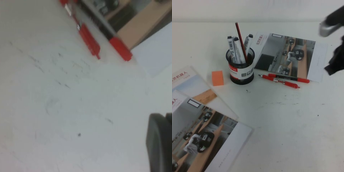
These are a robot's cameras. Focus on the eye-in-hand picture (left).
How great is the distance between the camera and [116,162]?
297 mm

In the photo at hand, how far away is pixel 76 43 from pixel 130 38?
0.083 meters

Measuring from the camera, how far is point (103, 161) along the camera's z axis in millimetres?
294

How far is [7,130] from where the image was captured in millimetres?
279

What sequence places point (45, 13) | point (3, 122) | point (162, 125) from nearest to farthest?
1. point (162, 125)
2. point (3, 122)
3. point (45, 13)

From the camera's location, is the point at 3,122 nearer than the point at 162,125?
No

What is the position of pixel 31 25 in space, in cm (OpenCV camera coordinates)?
(-7.7, -8.6, 30.8)

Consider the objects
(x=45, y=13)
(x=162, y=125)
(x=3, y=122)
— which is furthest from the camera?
(x=45, y=13)

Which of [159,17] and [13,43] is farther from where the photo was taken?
[159,17]

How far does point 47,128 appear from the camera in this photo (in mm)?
288

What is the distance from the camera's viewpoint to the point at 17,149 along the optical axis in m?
0.278

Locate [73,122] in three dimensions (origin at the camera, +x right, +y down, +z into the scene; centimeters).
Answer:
(-1.7, 5.0, 29.5)

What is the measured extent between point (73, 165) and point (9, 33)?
0.200 metres

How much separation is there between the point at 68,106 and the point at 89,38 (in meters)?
0.104

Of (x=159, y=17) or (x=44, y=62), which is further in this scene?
(x=159, y=17)

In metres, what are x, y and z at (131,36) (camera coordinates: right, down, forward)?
(0.069, -0.075, 0.331)

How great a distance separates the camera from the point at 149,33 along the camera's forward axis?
0.337 metres

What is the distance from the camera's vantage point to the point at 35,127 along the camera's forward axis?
0.286 metres

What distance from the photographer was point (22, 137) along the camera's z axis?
0.922ft

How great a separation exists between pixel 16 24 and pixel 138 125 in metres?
0.224

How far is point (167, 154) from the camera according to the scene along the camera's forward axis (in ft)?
0.229

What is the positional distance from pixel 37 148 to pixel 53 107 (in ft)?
0.189

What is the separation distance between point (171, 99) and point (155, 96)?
25 mm
